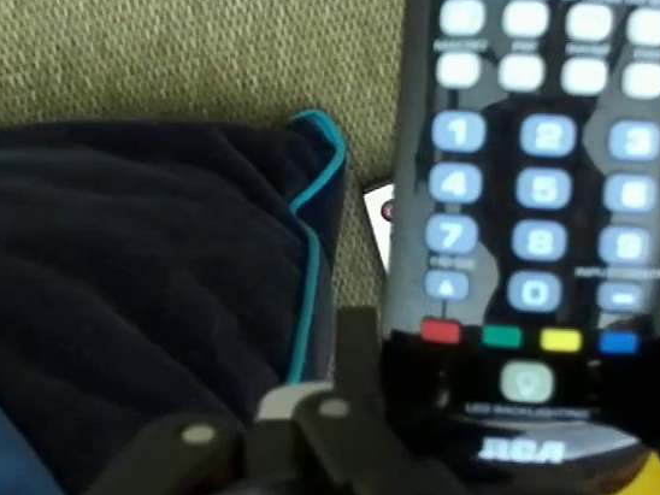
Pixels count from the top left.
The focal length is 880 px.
Okay, the spot at (12, 80) versus the navy pillow at (53, 284): which one's closer to the camera?
The navy pillow at (53, 284), by the look of it.
Report the depth value at the spot at (1, 207). In mm, please.
Depth: 219 mm.
Which of the spot at (152, 134) and the spot at (145, 479) is the camera farther from?
The spot at (152, 134), I'd say.
Is the spot at (15, 349) located more distant from the camera compared to the spot at (540, 434)? Yes or no?
Yes
Please report the distance between the lens and the spot at (295, 445). In mm, please.
It's about 123 mm away.
